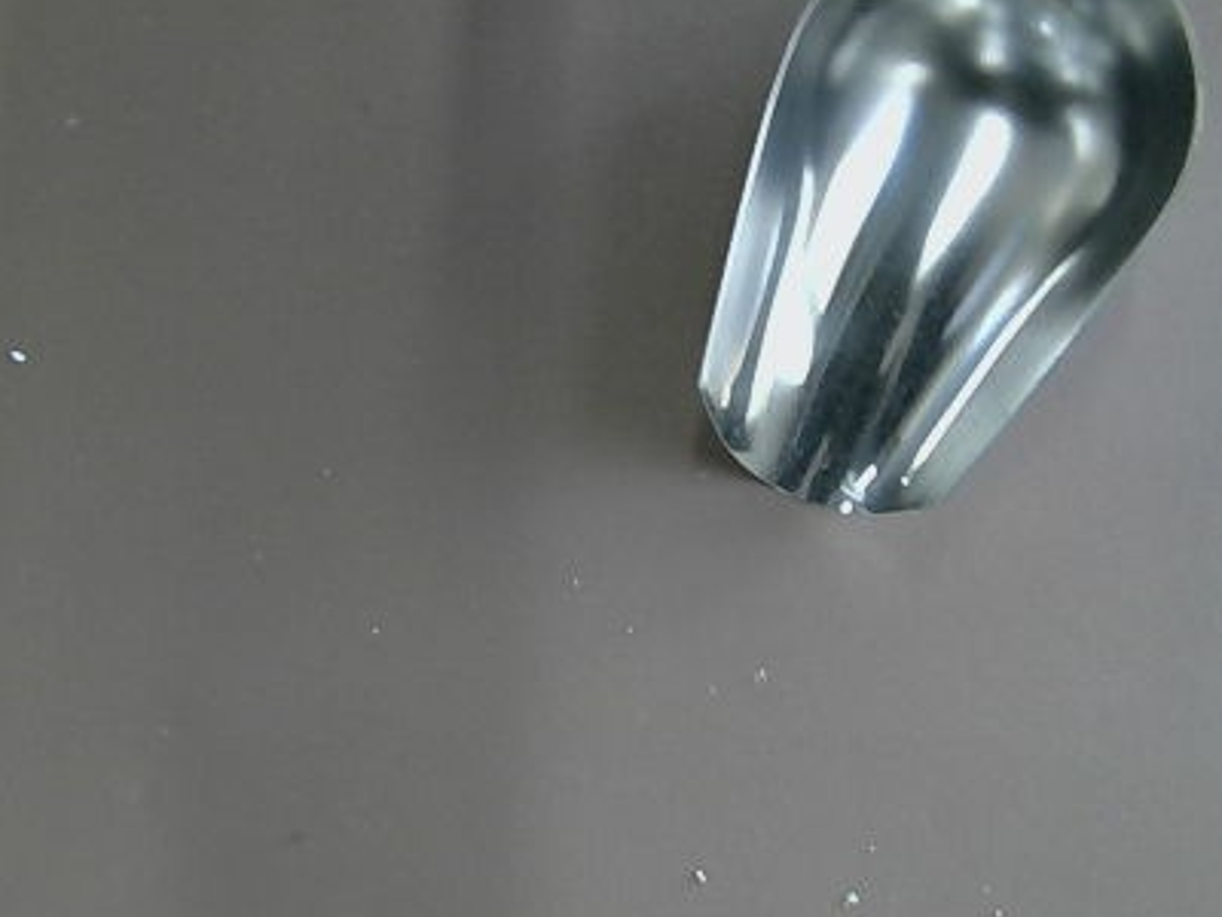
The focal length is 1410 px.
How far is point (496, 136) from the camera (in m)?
0.370
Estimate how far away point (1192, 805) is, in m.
0.365
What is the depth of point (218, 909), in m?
0.370
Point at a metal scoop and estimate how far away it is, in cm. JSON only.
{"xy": [982, 102], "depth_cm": 34.1}
